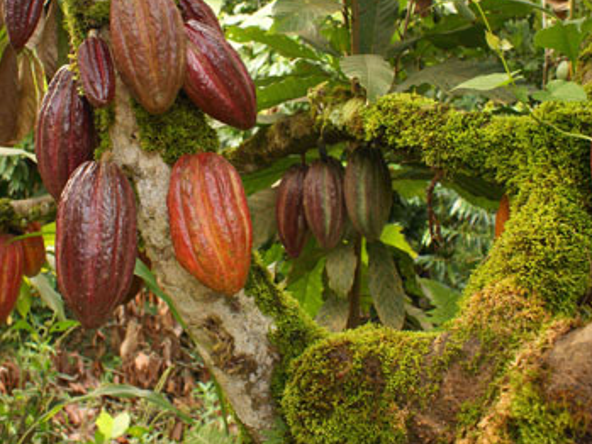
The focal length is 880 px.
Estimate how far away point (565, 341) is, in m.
0.914
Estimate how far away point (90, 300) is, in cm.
104.3
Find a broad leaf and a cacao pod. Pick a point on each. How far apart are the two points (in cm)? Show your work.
Broad leaf: pixel (385, 285), depth ≈ 159.6 cm
Cacao pod: pixel (95, 241), depth ≈ 102.5 cm
Gap in the image plane ≈ 42.5 cm
Depth gap = 159.6 - 102.5 = 57.1 cm
Distance = sqrt(gap in the image plane^2 + depth gap^2) = sqrt(42.5^2 + 57.1^2) = 71.2 cm
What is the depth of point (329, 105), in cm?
138.0
